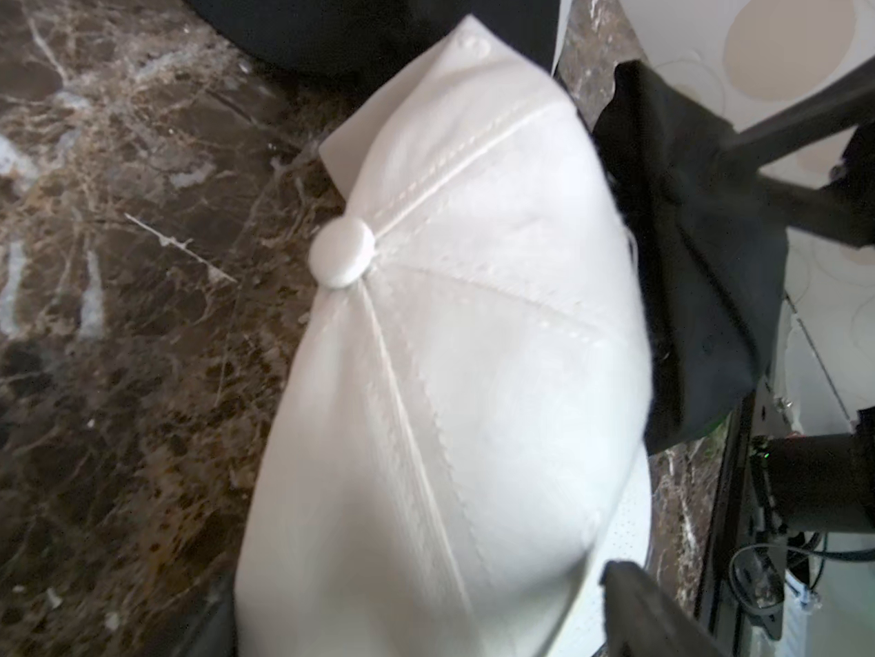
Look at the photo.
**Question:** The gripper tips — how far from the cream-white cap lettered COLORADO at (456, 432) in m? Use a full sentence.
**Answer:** The separation between the fingertips and the cream-white cap lettered COLORADO at (456, 432) measures 0.035 m.

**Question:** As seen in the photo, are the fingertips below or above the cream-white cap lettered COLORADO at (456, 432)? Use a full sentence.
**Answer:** The fingertips appear below the cream-white cap lettered COLORADO at (456, 432) in the photo.

